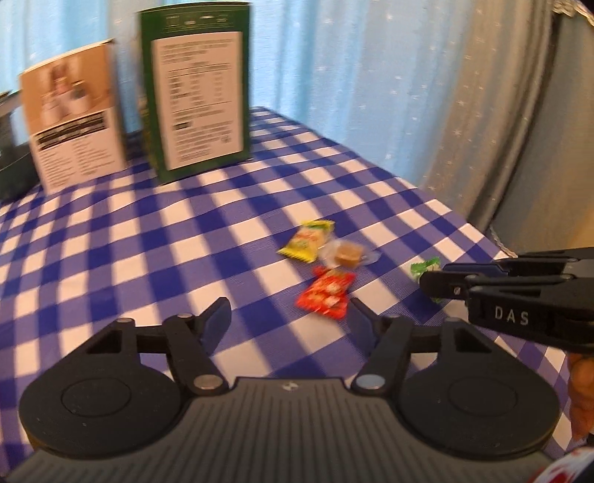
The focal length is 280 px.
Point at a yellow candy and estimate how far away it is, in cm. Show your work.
Pixel: (307, 243)
Opposite edges: (297, 230), (320, 249)
Span in pixels = sqrt((320 - 297)^2 + (249 - 230)^2) = 30 px
Physical span: about 2.7 cm
Distance = focal length * physical span / span in pixels = 280 * 2.7 / 30 = 25.2 cm
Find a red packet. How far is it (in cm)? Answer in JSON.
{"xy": [327, 298], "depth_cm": 18.5}
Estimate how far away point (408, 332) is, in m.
0.083
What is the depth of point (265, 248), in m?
0.234
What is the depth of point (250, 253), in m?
0.229
